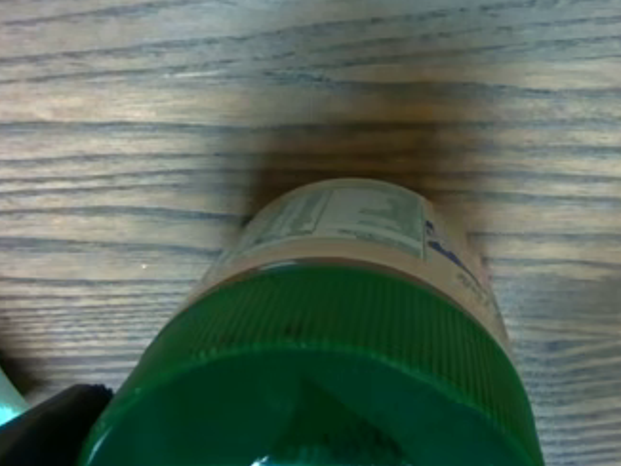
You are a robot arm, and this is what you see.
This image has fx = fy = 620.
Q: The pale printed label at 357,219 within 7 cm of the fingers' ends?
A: Yes
